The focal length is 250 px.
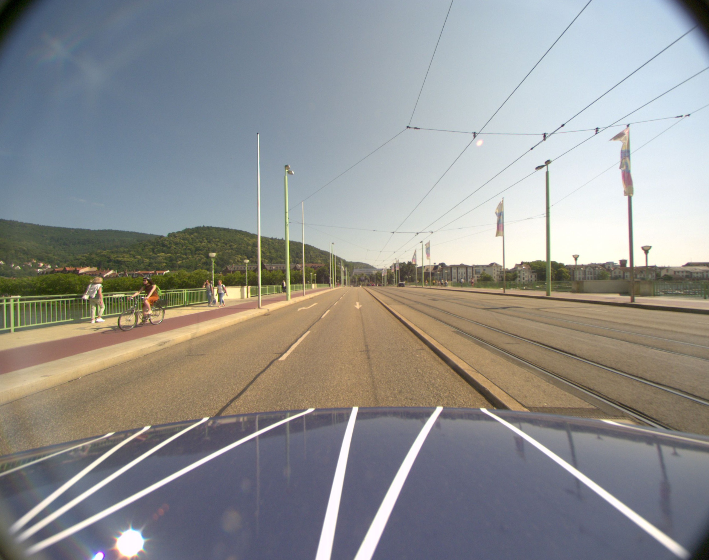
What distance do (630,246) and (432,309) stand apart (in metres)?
11.7

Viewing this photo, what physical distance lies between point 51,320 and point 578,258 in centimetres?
3357

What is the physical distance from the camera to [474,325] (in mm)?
8501

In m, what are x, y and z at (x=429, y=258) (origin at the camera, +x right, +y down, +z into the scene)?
(15.53, -5.04, 52.20)

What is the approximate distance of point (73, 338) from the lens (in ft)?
23.5

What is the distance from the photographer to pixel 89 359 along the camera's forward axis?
5261 millimetres

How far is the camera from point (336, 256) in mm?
64564

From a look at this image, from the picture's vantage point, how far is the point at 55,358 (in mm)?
5380

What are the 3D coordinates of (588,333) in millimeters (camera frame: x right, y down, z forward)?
(6482, 1400, 6936)

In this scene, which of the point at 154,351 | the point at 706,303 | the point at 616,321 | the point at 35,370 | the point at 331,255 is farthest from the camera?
the point at 331,255

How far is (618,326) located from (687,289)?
1343 centimetres

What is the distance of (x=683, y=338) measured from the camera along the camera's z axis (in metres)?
6.21

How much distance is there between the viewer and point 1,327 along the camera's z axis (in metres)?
7.12

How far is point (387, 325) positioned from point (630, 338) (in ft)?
21.5

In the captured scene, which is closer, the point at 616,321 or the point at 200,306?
the point at 616,321

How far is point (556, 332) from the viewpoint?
7.19 metres

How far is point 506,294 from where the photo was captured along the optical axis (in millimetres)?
24610

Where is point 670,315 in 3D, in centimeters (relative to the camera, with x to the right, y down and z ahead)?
(1409, 145, 1116)

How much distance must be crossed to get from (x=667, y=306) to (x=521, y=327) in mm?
11564

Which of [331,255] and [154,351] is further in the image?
[331,255]

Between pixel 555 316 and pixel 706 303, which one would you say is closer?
pixel 555 316

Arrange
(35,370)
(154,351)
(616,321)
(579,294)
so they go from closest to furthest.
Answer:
(35,370) → (154,351) → (616,321) → (579,294)

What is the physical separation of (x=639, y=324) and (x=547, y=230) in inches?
541
